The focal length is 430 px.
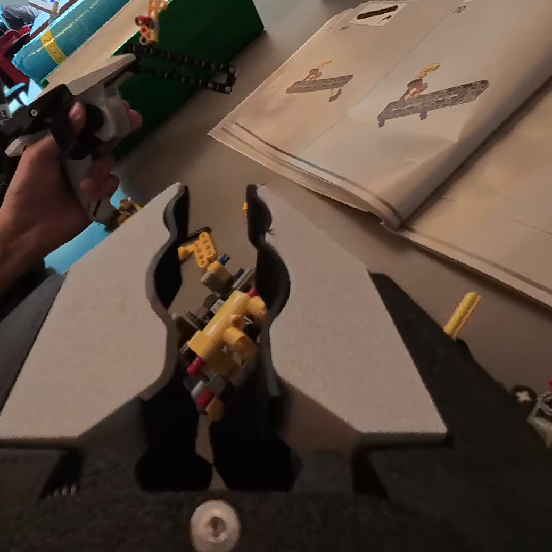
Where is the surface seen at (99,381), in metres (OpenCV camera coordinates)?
(-0.030, 0.017, 0.070)

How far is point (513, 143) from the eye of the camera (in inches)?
9.42

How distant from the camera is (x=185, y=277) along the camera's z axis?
0.317m

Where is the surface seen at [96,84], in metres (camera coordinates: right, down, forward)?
(-0.159, -0.168, 0.342)

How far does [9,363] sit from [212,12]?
20.55 inches

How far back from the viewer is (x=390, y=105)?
0.969 ft

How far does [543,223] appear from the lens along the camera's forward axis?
20.8 cm

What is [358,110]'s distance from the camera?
31.8 cm

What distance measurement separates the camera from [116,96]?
0.374 meters

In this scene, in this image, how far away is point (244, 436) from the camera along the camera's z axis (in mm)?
172

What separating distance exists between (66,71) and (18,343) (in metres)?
0.661

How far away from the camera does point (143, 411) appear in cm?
6.9

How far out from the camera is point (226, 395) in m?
0.184

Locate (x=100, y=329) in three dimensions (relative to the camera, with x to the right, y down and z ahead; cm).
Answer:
(-3.4, 1.0, 7.9)
